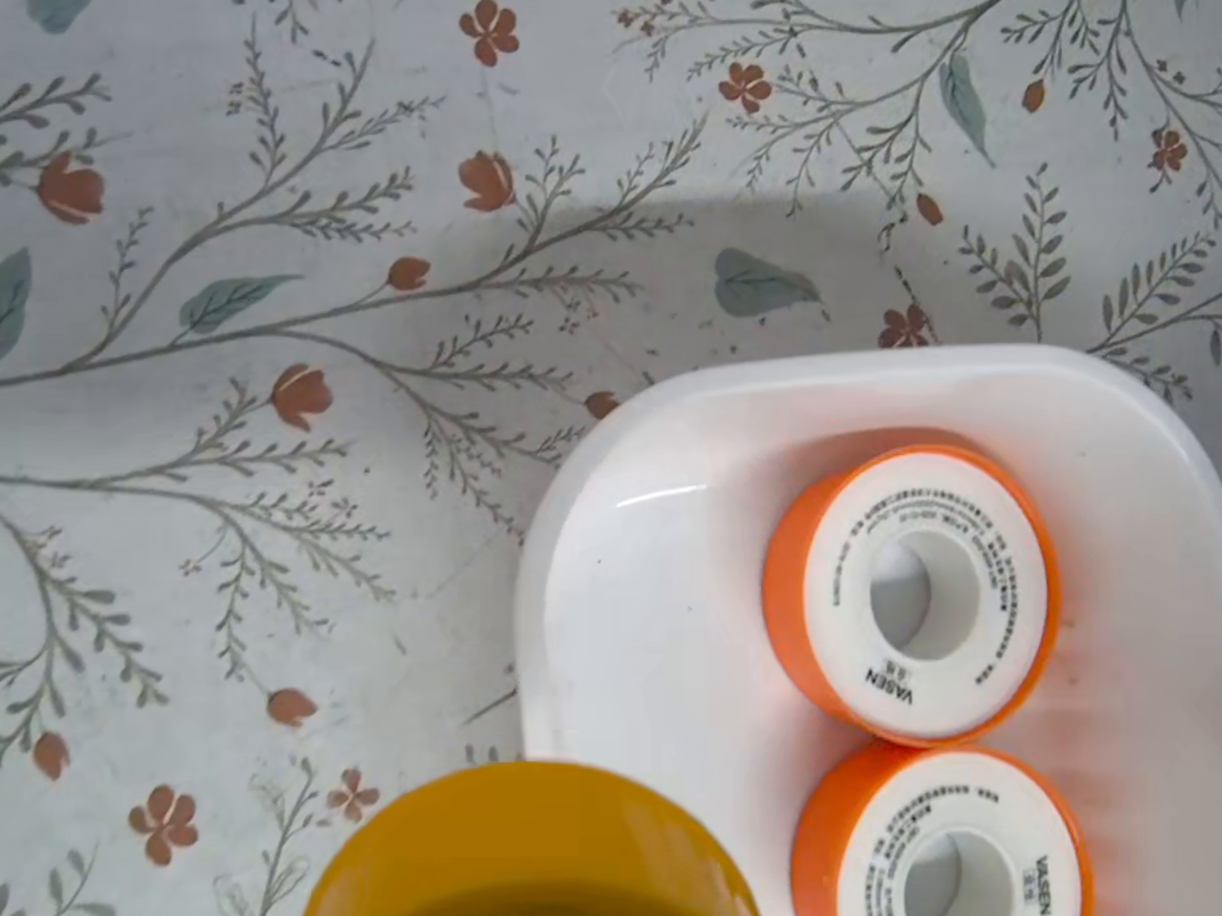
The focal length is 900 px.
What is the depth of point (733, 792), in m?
0.236
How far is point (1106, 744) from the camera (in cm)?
22.6
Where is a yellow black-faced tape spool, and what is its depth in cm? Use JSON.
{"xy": [536, 889], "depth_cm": 7.7}
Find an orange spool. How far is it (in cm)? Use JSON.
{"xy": [919, 672], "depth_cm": 22.2}
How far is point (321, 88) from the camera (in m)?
0.234
